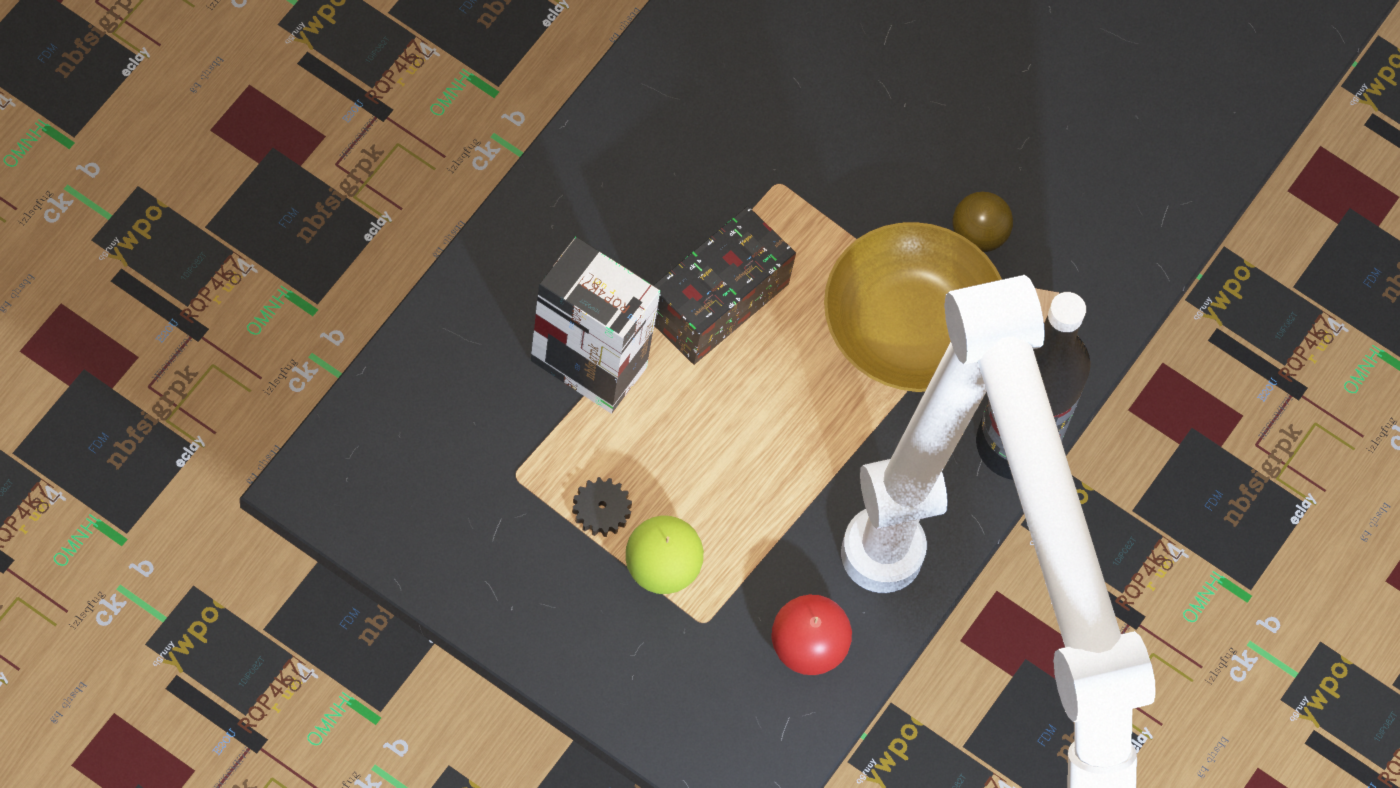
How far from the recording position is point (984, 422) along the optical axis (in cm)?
391.3

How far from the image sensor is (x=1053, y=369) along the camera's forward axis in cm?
375.5

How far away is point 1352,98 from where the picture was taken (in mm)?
4848

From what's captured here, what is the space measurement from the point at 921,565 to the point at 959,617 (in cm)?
68.3

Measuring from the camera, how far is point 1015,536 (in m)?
4.605

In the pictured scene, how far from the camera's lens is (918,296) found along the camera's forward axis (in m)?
4.010

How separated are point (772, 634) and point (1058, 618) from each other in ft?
1.913

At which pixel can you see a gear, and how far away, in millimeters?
(597, 514), 3890 millimeters

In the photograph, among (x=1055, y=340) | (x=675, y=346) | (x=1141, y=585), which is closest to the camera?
(x=1055, y=340)

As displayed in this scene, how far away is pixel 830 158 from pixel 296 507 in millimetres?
615

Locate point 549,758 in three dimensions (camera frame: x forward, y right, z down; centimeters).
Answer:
(446.5, -15.6, 37.9)

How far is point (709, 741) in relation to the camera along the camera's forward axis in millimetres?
3828

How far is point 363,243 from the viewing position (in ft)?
15.352

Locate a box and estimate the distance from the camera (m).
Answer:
(722, 284), 3.924 m

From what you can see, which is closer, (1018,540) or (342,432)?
(342,432)

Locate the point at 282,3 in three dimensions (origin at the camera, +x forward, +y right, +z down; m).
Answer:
(4.787, -0.465, -0.435)

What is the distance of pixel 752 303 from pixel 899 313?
0.472 ft

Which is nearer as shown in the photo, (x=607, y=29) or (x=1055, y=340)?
(x=1055, y=340)

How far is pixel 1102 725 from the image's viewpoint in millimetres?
3289
